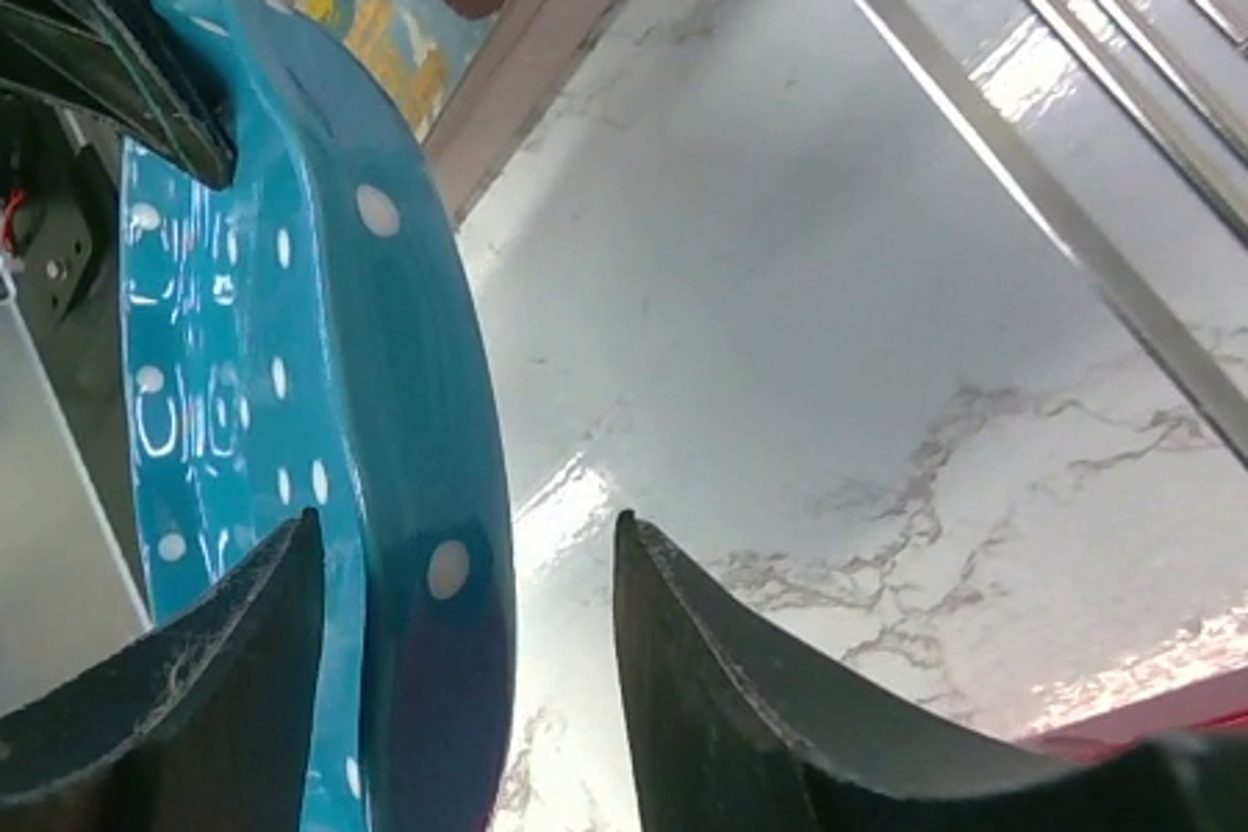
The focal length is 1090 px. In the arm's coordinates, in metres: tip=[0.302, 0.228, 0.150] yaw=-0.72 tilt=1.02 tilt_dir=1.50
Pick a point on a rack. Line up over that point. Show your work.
Rack: at (1213, 62)
Going straight down, the gripper lands at: (896, 433)
Offset right in the picture ≈ 0.058 m
Offset up in the picture ≈ 0.075 m
Picture right, in the arm's axes = (cos(yaw), sin(yaw)) = (cos(-0.72), sin(-0.72)) = (0.752, -0.659)
Picture up, in the arm's axes = (-sin(yaw), cos(yaw)) = (0.659, 0.752)
Move = offset right * picture right + offset up * picture up = 0.058 * (0.752, -0.659) + 0.075 * (0.659, 0.752) = (0.093, 0.018) m
Goal = tip + move = (0.302, 0.228) + (0.093, 0.018) = (0.395, 0.246) m
Length of the move = sqrt(0.093^2 + 0.018^2) = 0.095 m
Lined up already (within 0.02 m)? 0.095 >= 0.02, so no
